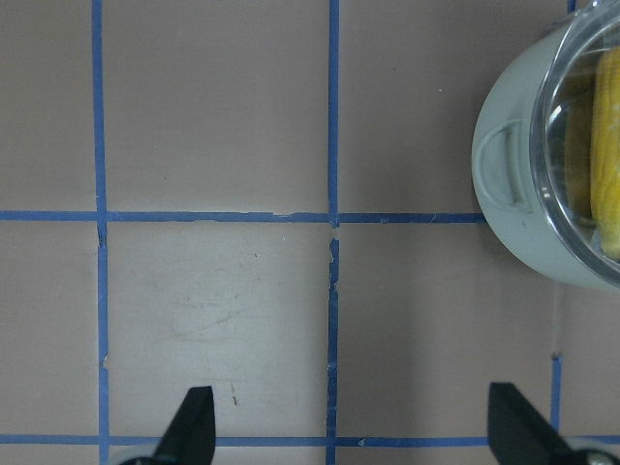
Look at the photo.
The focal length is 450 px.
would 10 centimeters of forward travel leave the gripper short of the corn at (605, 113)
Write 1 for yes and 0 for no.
1
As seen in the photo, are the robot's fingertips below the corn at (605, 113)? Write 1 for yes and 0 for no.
1
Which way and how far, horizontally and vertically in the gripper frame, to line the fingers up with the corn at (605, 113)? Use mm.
right 236 / up 134
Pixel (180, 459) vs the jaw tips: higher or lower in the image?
lower
